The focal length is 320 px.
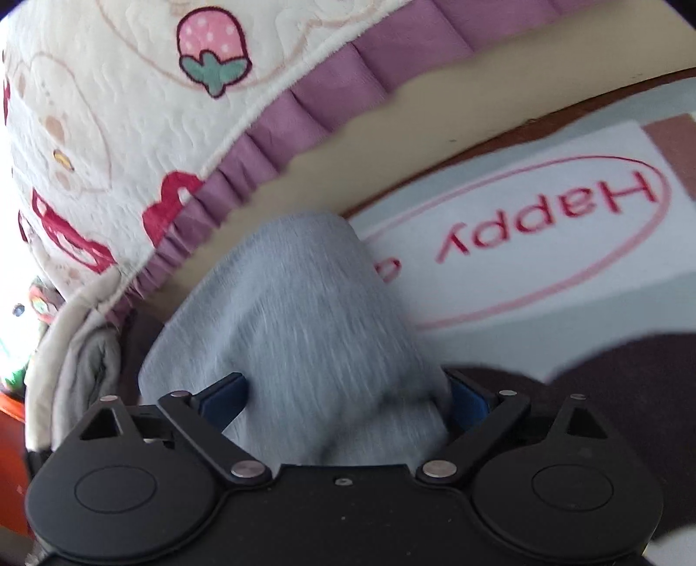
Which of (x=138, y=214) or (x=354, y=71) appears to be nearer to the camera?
(x=354, y=71)

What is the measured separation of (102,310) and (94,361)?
8.1 cm

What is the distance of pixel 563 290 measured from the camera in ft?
0.371

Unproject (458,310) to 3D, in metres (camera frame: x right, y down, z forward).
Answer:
(0.056, 0.005, 0.152)

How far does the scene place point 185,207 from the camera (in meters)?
0.362

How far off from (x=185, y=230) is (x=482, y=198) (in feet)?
1.270

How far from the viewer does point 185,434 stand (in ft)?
0.214

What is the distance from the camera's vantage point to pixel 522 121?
18.6cm

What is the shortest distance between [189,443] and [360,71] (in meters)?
0.232

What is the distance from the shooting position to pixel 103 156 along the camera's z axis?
0.947ft

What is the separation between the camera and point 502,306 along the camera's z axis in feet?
0.440

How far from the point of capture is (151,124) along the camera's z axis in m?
0.249

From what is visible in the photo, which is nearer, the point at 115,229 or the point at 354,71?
the point at 354,71

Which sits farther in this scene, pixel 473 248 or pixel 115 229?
pixel 115 229

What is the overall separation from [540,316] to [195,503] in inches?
5.25

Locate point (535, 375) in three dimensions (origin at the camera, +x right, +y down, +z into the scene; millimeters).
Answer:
(73, 29, 106)

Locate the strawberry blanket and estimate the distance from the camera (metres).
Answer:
(130, 109), 0.230 metres

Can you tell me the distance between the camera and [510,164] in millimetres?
167
